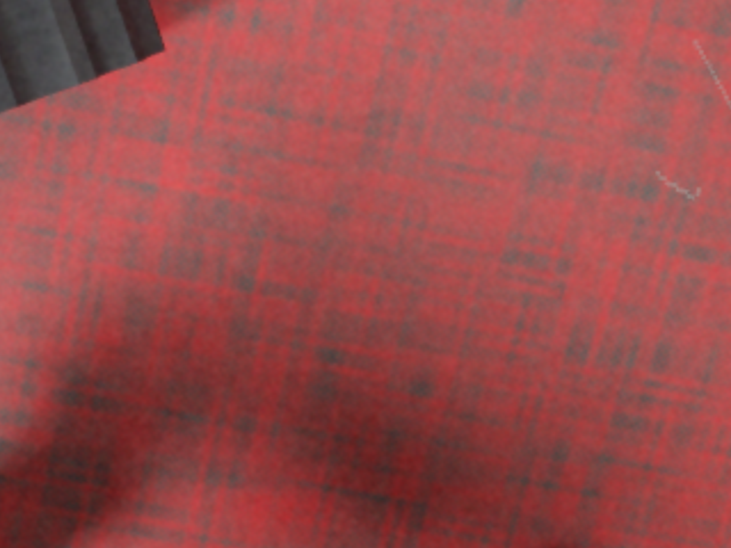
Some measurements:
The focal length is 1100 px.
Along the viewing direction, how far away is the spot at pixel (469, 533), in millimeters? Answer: Roughly 123 millimeters
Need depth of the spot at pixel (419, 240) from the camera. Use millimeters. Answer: Roughly 114 millimeters
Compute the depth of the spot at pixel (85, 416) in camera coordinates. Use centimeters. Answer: Roughly 11.5 centimeters
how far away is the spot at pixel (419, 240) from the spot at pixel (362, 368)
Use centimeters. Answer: Roughly 1.5 centimeters
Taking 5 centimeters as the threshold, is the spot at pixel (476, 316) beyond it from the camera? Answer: Yep
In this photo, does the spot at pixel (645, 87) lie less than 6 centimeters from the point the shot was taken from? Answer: Nope
